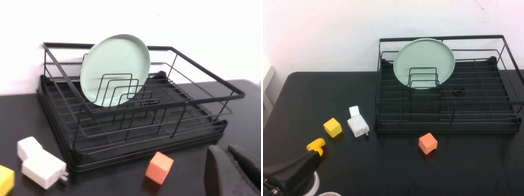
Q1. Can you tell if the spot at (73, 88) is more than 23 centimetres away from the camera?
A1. yes

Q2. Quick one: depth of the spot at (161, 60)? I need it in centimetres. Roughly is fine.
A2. 84 centimetres

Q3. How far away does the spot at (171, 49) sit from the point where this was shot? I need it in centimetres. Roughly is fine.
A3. 82 centimetres

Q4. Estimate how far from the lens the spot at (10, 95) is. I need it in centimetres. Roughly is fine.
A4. 63 centimetres

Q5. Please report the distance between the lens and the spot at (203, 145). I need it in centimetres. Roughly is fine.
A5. 63 centimetres

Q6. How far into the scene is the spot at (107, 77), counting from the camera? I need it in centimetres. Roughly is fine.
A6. 63 centimetres

